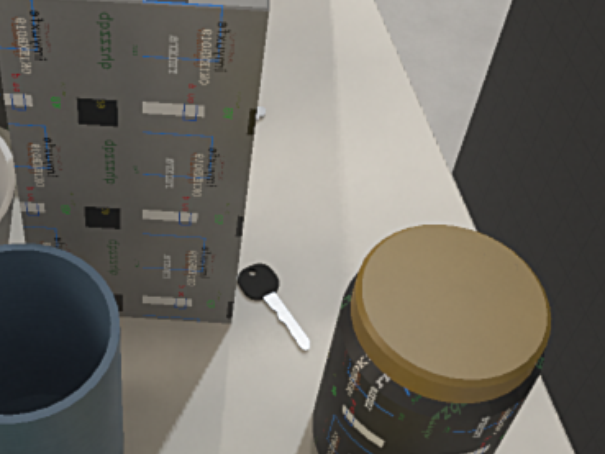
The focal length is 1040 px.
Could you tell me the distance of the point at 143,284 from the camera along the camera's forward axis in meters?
0.47

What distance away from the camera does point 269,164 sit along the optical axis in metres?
0.56

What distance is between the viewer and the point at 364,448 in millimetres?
410

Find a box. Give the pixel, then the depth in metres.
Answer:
[135,104], 0.375 metres

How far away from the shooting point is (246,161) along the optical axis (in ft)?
1.32

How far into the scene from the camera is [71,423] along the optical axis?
1.130 ft

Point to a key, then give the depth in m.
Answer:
[268, 292], 0.503 m
